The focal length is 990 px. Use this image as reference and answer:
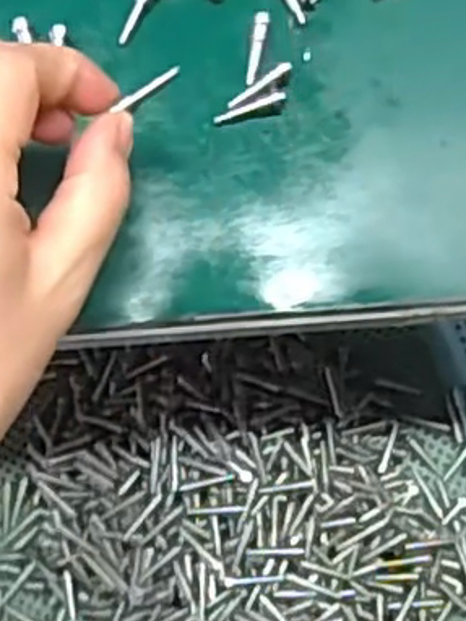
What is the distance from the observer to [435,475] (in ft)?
1.532

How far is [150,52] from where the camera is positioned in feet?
1.075

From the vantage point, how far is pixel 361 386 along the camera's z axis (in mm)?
471

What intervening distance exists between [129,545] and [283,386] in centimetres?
9.9

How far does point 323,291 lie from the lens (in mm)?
316

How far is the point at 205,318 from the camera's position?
314 mm

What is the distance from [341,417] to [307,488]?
0.042 meters

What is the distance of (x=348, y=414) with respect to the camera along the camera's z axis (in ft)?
1.517

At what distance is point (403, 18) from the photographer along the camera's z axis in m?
0.333

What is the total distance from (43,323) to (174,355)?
22.8 cm

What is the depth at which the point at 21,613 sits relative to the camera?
46.0cm

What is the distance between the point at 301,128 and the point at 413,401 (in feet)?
0.650

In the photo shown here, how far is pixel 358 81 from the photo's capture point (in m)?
0.329

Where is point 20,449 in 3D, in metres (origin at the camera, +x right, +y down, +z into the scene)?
(-0.101, 0.066, 0.475)

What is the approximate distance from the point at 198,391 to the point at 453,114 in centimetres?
18.5

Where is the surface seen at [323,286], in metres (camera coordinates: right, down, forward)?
(0.029, -0.008, 0.317)

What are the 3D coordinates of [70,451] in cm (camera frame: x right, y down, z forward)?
(-7.6, 6.6, 46.6)

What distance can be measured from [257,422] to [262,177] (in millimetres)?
155
